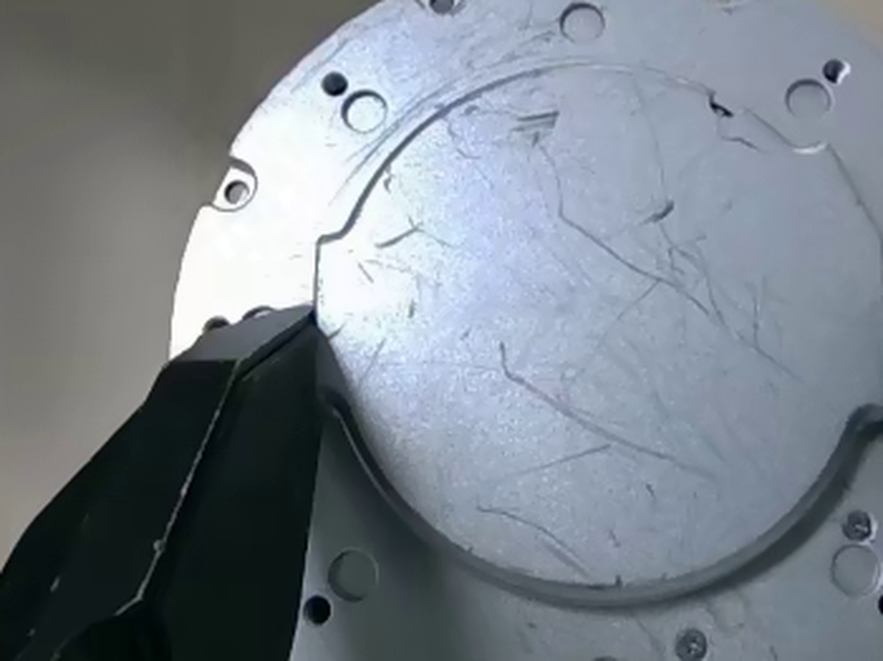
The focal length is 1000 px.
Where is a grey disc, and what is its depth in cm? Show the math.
Location: (591, 213)
Endpoints: (183, 273), (882, 432)
Span in pixels = √((882 - 183)² + (432 - 273)²) = 717 px
True span ≈ 7.0 cm
Depth = focal length · true span / span in pixels = 1000 · 7.0 / 717 = 9.8 cm
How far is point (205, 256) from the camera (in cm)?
10.2
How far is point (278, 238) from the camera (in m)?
0.10
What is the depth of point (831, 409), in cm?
9.3
